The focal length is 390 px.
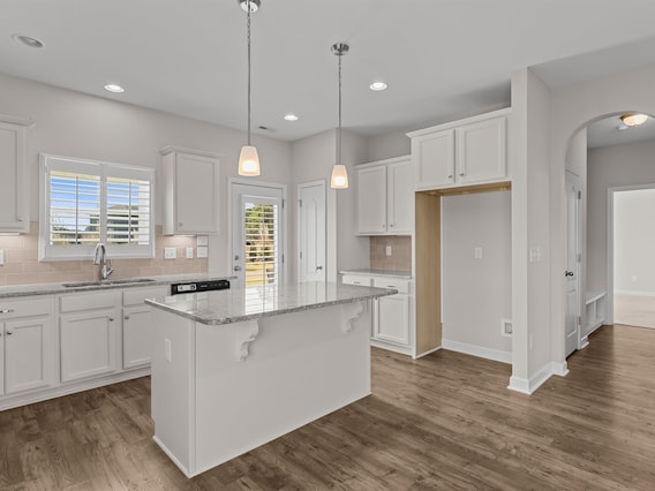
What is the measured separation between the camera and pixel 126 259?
14.1 feet

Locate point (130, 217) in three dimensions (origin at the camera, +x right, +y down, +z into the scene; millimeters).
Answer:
(-2146, -309, 4300)

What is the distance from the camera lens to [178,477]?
2.28 metres

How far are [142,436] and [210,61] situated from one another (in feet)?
9.77

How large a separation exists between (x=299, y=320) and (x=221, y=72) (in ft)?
7.70

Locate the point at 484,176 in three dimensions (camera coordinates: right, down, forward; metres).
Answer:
(1.55, -0.67, 3.82)

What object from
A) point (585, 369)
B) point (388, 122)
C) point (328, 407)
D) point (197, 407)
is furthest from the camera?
point (388, 122)

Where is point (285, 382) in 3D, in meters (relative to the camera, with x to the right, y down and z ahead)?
(-0.30, 0.97, 2.79)

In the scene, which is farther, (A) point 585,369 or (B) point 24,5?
(A) point 585,369

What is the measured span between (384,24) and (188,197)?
281cm

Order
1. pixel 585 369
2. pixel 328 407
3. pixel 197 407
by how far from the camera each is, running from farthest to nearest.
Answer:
pixel 585 369 > pixel 328 407 > pixel 197 407

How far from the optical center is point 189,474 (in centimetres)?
229

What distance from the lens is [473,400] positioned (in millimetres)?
3336

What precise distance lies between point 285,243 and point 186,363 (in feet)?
11.7

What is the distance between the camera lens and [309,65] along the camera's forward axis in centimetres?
341

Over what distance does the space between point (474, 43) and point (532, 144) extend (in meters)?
1.13

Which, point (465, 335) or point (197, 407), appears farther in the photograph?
point (465, 335)

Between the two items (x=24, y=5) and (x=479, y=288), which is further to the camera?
(x=479, y=288)

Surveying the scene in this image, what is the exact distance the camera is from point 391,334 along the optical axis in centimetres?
478

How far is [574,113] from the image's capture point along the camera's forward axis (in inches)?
150

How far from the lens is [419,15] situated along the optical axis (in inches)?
105

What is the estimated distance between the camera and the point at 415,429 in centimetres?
284

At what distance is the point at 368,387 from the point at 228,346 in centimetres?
155
